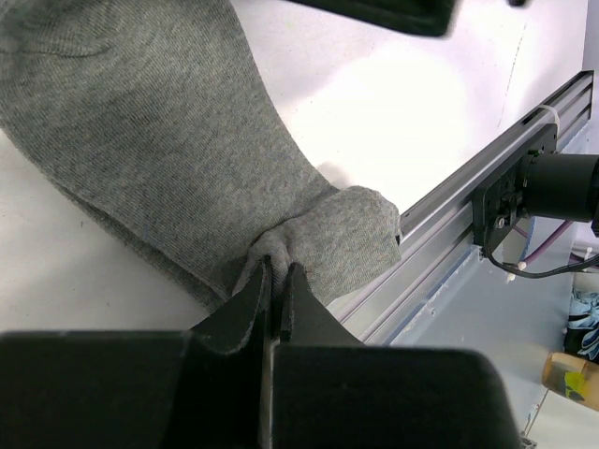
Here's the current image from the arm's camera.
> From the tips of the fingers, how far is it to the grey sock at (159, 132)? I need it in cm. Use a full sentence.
The gap from the gripper tips to the grey sock at (159, 132) is around 6.9 cm.
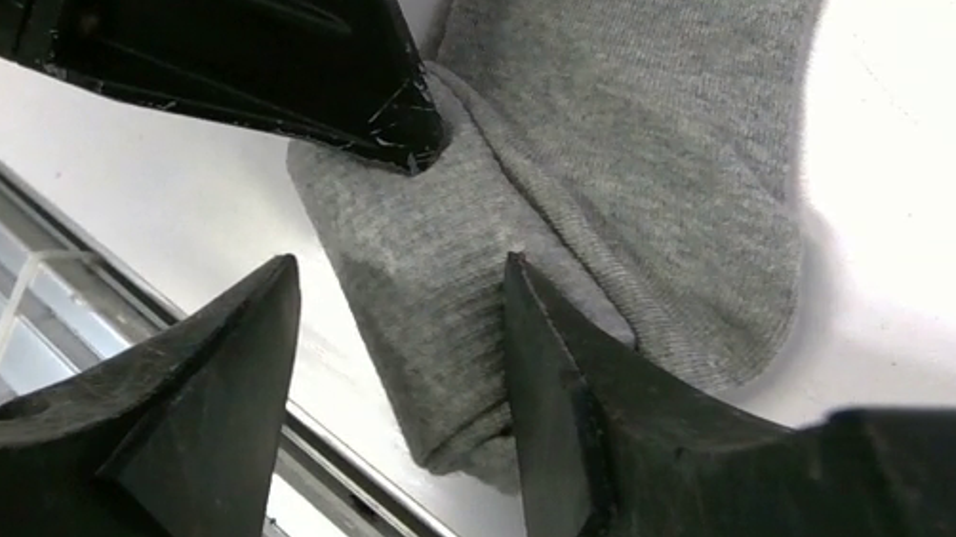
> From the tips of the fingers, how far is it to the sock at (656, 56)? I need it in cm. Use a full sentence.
The gap from the gripper tips to the sock at (656, 56) is around 7.2 cm.
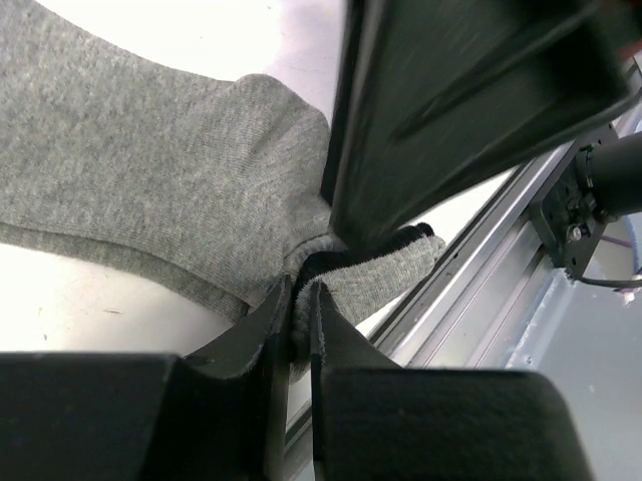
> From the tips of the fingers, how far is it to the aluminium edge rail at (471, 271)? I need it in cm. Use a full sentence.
The gap from the gripper tips to the aluminium edge rail at (471, 271) is around 13.4 cm.
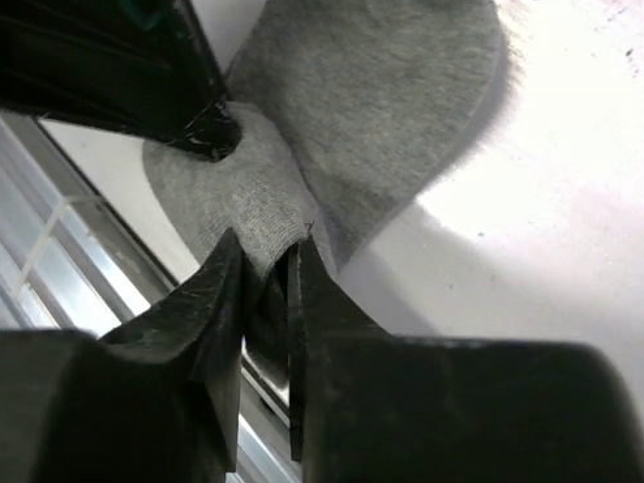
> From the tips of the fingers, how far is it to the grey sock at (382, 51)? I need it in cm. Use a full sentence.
The gap from the gripper tips to the grey sock at (382, 51) is around 7.0 cm.
